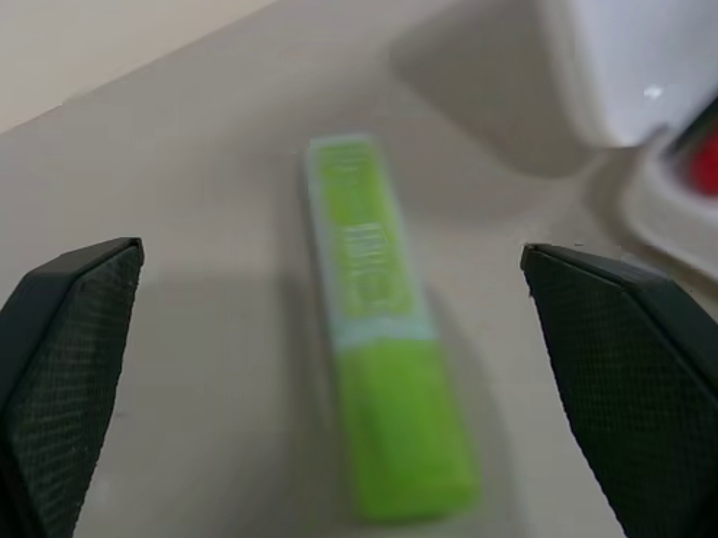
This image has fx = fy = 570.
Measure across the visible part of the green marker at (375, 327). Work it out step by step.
Actual span ≈ 2.2 cm
Edge pixels: (330, 335), (430, 319)
Span in pixels = sqrt((430 - 330)^2 + (335 - 319)^2) = 101 px
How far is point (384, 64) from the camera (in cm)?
21.2
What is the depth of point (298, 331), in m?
0.140
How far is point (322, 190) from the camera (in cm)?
15.9
